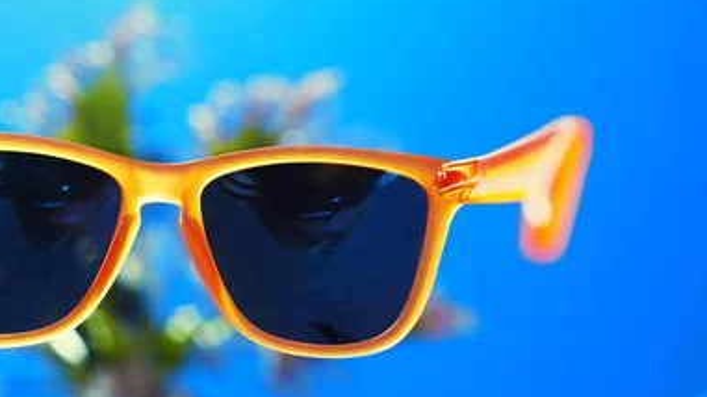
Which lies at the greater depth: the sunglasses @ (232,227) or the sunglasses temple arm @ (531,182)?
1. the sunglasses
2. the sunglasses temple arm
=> 1.
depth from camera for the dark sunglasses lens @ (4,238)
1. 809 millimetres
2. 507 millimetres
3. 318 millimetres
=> 3.
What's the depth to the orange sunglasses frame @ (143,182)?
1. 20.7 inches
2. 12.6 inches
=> 2.
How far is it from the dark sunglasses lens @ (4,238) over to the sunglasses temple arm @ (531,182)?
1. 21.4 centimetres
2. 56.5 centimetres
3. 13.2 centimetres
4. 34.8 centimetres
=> 3.
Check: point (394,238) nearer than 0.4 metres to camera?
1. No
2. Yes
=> 2.
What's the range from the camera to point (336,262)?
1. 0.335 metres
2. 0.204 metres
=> 1.
